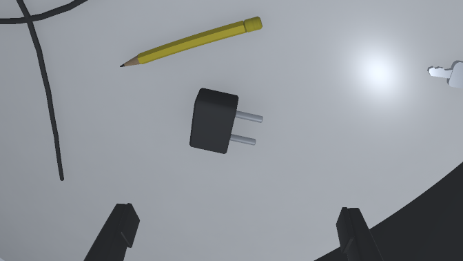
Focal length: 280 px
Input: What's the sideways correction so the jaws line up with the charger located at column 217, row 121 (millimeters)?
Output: left: 14 millimetres
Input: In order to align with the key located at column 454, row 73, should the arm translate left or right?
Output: right
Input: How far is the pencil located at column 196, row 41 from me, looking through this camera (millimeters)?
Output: 153 millimetres
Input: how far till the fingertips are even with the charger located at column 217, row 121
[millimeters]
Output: 62 millimetres
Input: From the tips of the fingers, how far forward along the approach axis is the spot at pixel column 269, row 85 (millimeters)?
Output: 81 millimetres
